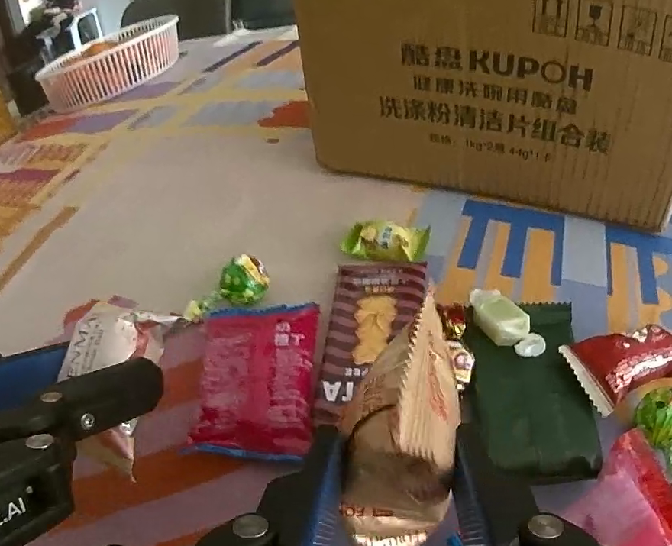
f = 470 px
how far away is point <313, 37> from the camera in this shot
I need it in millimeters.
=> 253 mm
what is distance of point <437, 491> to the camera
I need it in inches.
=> 4.0 in
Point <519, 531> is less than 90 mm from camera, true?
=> yes
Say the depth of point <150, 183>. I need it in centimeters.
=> 36.3 cm
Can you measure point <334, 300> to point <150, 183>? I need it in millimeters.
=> 228 mm
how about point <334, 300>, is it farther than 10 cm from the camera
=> yes
